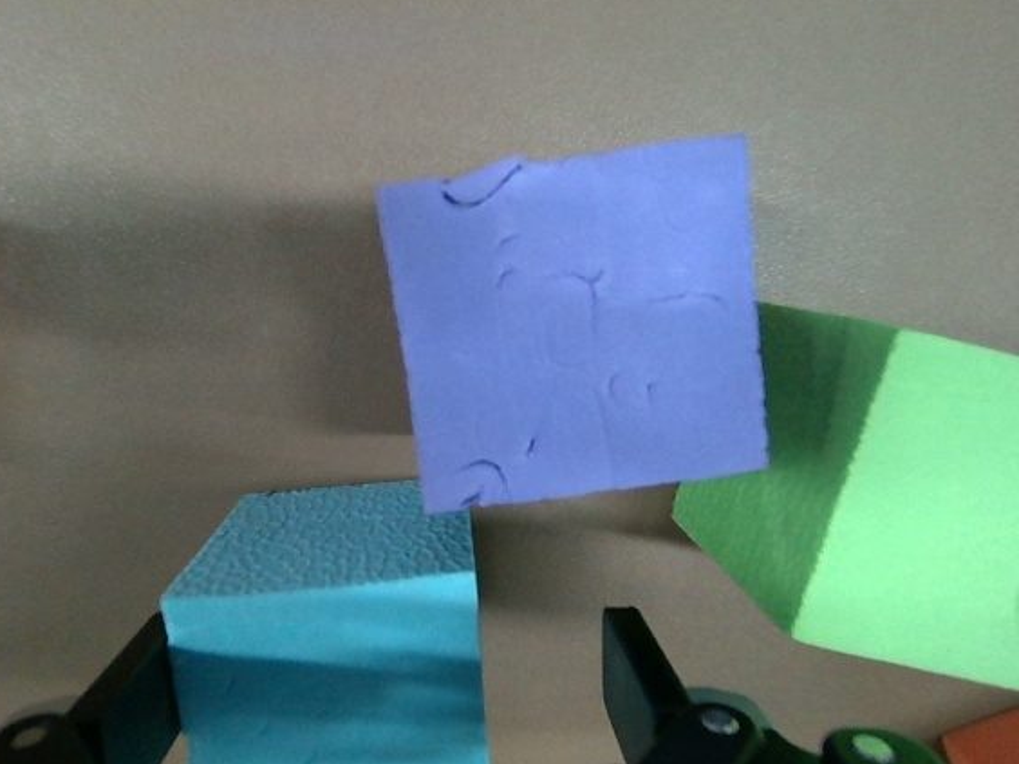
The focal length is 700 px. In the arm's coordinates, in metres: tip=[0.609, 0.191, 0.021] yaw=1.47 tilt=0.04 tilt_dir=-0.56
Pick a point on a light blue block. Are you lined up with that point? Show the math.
Light blue block: pixel (322, 616)
Spot straight below the gripper: (398, 620)
Error right in the image ~ -0.011 m
Error up in the image ~ 0.019 m
Image right, in the arm's axes = (cos(yaw), sin(yaw)) = (cos(1.47), sin(1.47)) = (0.101, 0.995)
Image up, in the arm's axes = (-sin(yaw), cos(yaw)) = (-0.995, 0.101)
Move = error right * image right + error up * image up = -0.011 * (0.101, 0.995) + 0.019 * (-0.995, 0.101) = (-0.020, -0.009) m
New position = tip + move = (0.609, 0.191) + (-0.020, -0.009) = (0.589, 0.182) m
Length of the move = sqrt((-0.020)**2 + (-0.009)**2) = 0.022 m
Lined up (within 0.02 m)? 0.022 >= 0.02, so no
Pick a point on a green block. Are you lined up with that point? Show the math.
Green block: pixel (871, 539)
Spot straight below the gripper: (398, 620)
Error right in the image ~ 0.088 m
Error up in the image ~ 0.033 m
Image right, in the arm's axes = (cos(yaw), sin(yaw)) = (cos(1.47), sin(1.47)) = (0.101, 0.995)
Image up, in the arm's axes = (-sin(yaw), cos(yaw)) = (-0.995, 0.101)
Move = error right * image right + error up * image up = 0.088 * (0.101, 0.995) + 0.033 * (-0.995, 0.101) = (-0.024, 0.091) m
New position = tip + move = (0.609, 0.191) + (-0.024, 0.091) = (0.585, 0.282) m
Length of the move = sqrt((-0.024)**2 + 0.091**2) = 0.094 m
Lined up (within 0.02 m)? 0.094 >= 0.02, so no
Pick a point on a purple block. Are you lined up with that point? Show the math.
Purple block: pixel (575, 291)
Spot straight below the gripper: (398, 620)
Error right in the image ~ 0.034 m
Error up in the image ~ 0.078 m
Image right, in the arm's axes = (cos(yaw), sin(yaw)) = (cos(1.47), sin(1.47)) = (0.101, 0.995)
Image up, in the arm's axes = (-sin(yaw), cos(yaw)) = (-0.995, 0.101)
Move = error right * image right + error up * image up = 0.034 * (0.101, 0.995) + 0.078 * (-0.995, 0.101) = (-0.074, 0.042) m
New position = tip + move = (0.609, 0.191) + (-0.074, 0.042) = (0.535, 0.233) m
Length of the move = sqrt((-0.074)**2 + 0.042**2) = 0.085 m
Lined up (within 0.02 m)? 0.085 >= 0.02, so no
